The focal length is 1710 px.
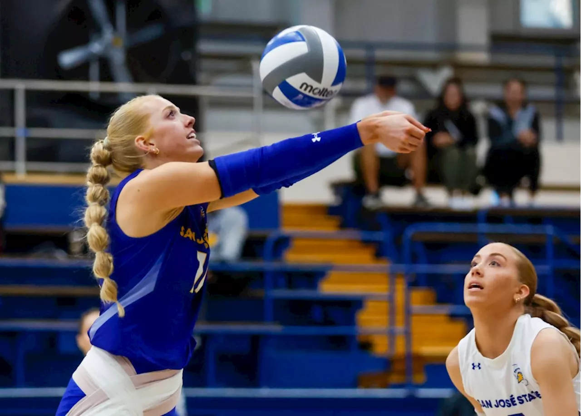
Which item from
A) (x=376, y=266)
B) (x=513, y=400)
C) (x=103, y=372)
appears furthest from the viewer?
(x=376, y=266)

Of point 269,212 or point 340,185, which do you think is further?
point 340,185

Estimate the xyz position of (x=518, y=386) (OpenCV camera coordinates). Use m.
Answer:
(0.74, 0.58, 5.55)

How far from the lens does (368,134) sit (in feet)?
15.5

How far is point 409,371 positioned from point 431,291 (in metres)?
2.85

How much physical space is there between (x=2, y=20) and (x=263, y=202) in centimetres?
299

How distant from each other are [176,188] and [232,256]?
29.2 feet

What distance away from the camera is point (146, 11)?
1617 cm

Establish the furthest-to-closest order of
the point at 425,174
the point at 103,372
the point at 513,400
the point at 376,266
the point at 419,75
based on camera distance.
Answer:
1. the point at 419,75
2. the point at 425,174
3. the point at 376,266
4. the point at 513,400
5. the point at 103,372

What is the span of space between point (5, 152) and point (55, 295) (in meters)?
2.68

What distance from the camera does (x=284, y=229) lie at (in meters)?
16.8

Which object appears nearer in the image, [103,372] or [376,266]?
[103,372]

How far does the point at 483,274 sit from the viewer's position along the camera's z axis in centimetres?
572

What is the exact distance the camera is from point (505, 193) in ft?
53.4

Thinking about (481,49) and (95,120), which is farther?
(481,49)

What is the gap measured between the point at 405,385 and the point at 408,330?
22.1 inches

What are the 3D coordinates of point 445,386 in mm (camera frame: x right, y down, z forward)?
(1221, 1404, 13396)

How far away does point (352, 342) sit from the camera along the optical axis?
13972mm

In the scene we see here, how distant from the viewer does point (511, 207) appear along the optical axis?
15.7m

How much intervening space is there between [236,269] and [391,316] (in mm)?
1240

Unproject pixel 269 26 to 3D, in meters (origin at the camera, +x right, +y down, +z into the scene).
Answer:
(-0.27, -2.34, 21.95)

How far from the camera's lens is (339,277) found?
15.7 m

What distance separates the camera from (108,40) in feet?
51.7
